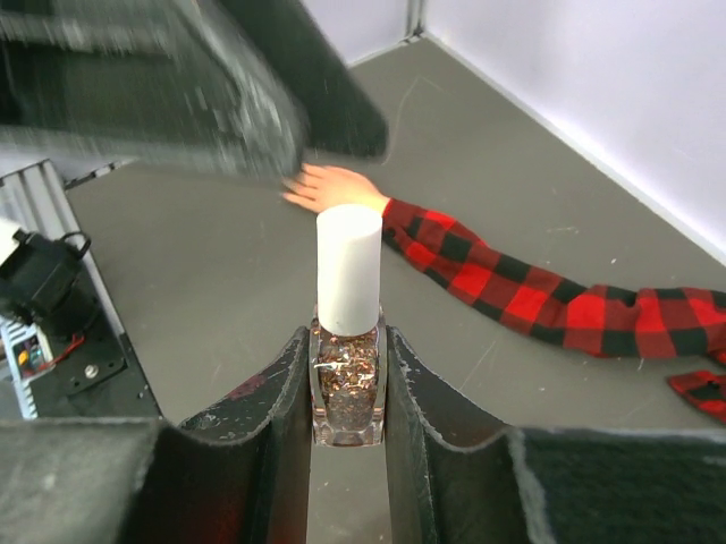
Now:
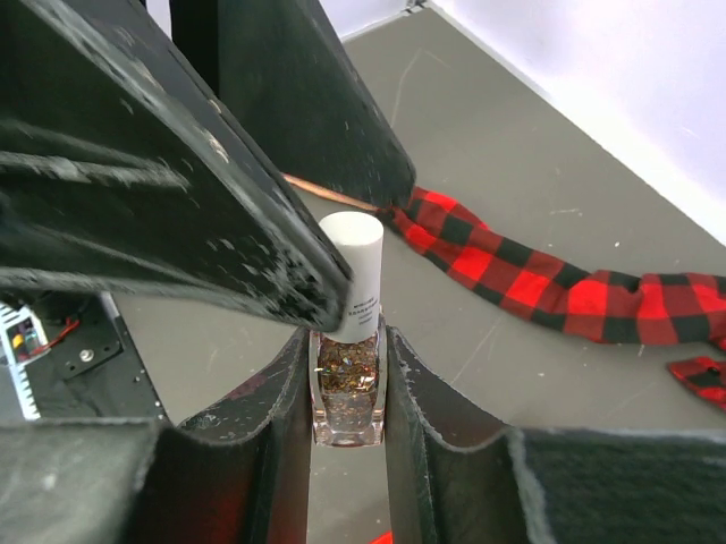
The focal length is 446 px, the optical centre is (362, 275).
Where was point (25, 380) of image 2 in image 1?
[29, 396]
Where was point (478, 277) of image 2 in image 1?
[477, 292]
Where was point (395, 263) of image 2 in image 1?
[396, 280]
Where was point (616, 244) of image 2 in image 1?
[613, 260]
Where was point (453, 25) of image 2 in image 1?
[449, 54]
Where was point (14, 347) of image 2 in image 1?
[19, 364]
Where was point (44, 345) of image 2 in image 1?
[50, 361]
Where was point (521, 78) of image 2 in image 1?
[516, 103]
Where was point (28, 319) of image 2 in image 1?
[34, 336]
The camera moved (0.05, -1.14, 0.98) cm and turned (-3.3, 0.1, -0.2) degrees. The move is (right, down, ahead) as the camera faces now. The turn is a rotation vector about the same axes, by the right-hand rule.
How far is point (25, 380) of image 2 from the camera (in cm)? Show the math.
Match in image 1: (29, 396)
Lens distortion: small
Without the rotation = (29, 396) rotated by (3.3, -0.1, 0.2) degrees = (32, 368)
Parallax in y = 368 - 380 = -12 px
Pixels from centre = 368 - 275 = 93 px
Depth = (focal length × move down - pixels from centre × move ahead) / parallax = (446 × (-1.14) - 93 × 0.98) / (-12) = (-508.44 - 91.14) / (-12) = -599.58 / (-12) = 50.0 cm
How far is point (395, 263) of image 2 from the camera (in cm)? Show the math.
Match in image 1: (396, 280)
Lens distortion: small
Without the rotation = (396, 280) rotated by (3.3, -0.1, 0.2) degrees = (395, 254)
Parallax in y = 254 - 263 = -9 px, too small to triangulate
Depth ≈ 57.5 cm
